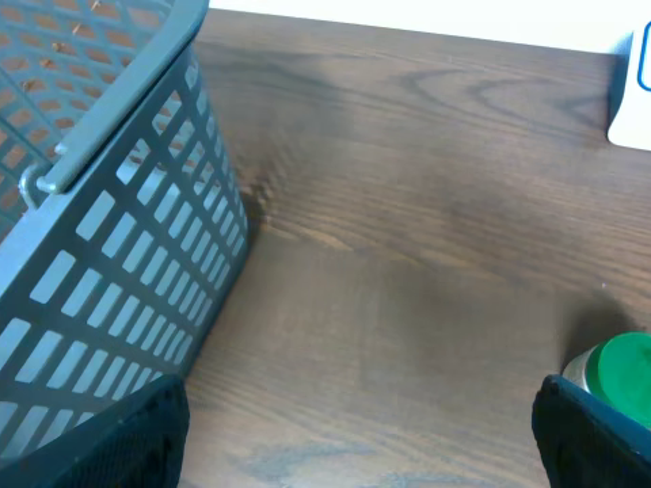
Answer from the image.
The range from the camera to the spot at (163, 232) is 0.297 metres.
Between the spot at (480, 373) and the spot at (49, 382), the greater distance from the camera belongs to the spot at (480, 373).
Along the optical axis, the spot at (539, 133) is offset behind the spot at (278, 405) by 0.096 metres.
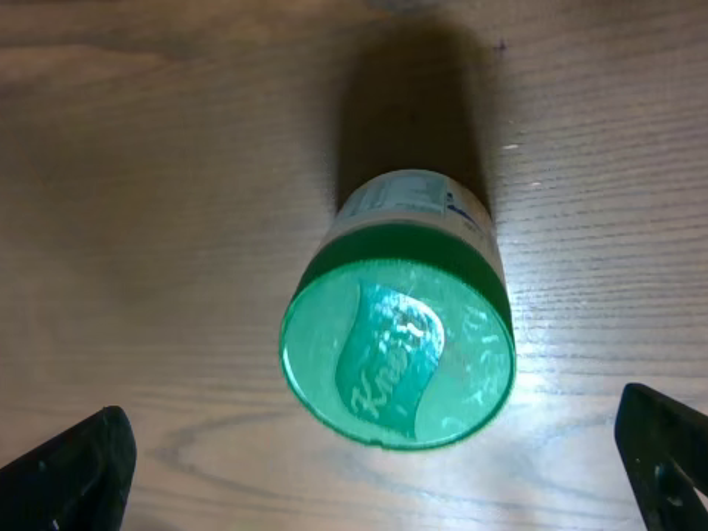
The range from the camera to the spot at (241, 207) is 0.216 metres.
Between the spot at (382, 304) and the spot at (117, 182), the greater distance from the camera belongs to the spot at (117, 182).
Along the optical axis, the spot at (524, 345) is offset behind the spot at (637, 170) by 0.041 metres.
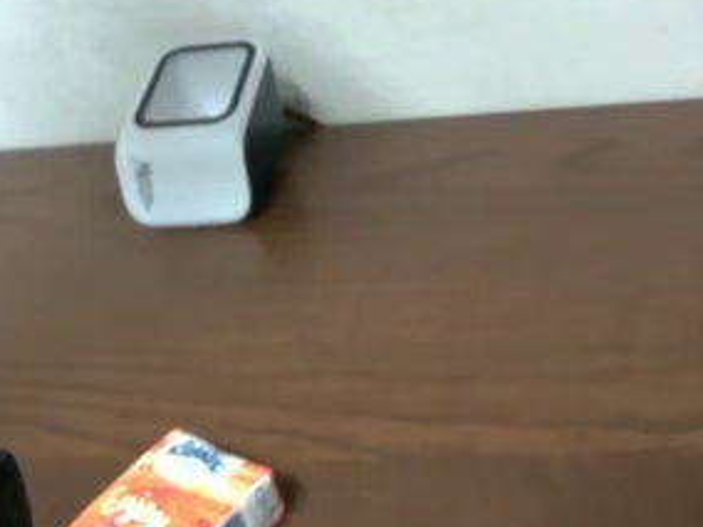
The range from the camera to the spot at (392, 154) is 0.581 metres.
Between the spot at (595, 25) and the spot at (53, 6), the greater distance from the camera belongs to the spot at (53, 6).
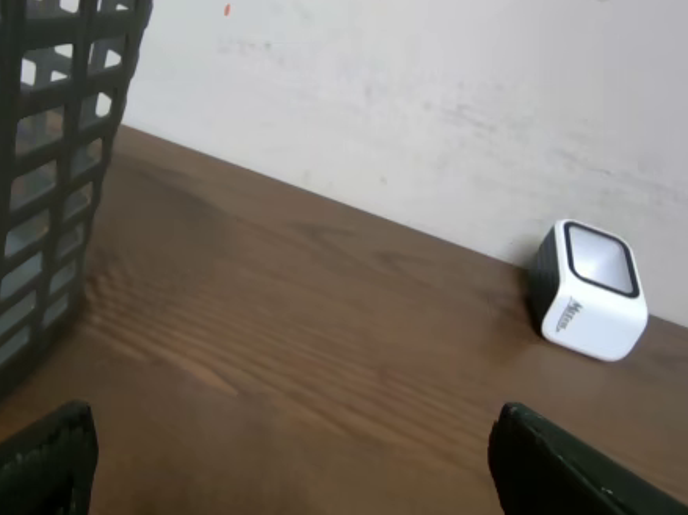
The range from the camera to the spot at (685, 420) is 0.480 metres.
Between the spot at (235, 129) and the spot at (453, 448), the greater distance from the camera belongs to the spot at (235, 129).
